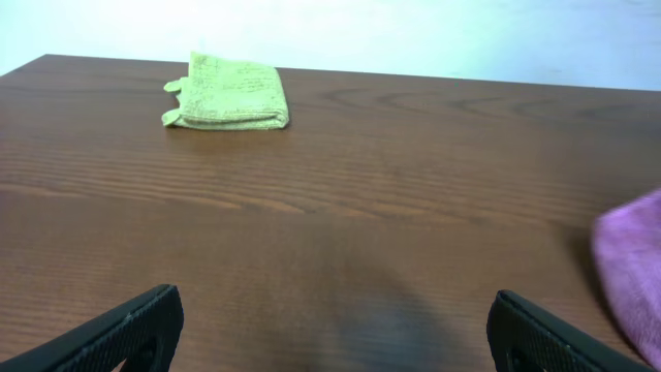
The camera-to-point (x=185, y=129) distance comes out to 16.8 inches.
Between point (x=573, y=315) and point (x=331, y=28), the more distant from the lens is point (x=331, y=28).
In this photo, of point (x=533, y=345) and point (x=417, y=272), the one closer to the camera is point (x=533, y=345).
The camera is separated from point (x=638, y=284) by 9.6 inches.
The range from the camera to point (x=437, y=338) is 9.4 inches.
